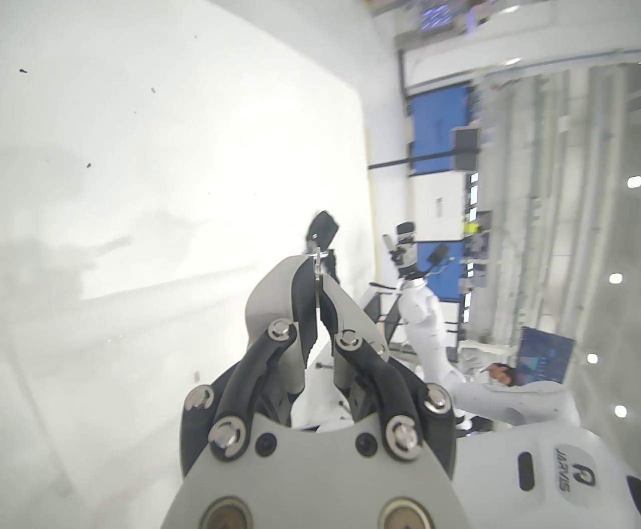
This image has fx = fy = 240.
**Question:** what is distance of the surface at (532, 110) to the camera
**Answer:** 323.9 cm

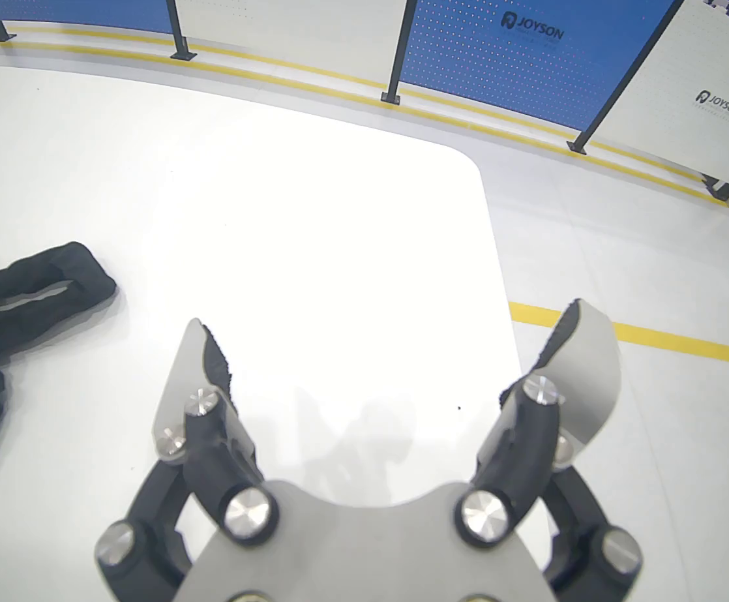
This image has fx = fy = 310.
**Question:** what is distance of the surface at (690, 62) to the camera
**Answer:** 166.4 cm

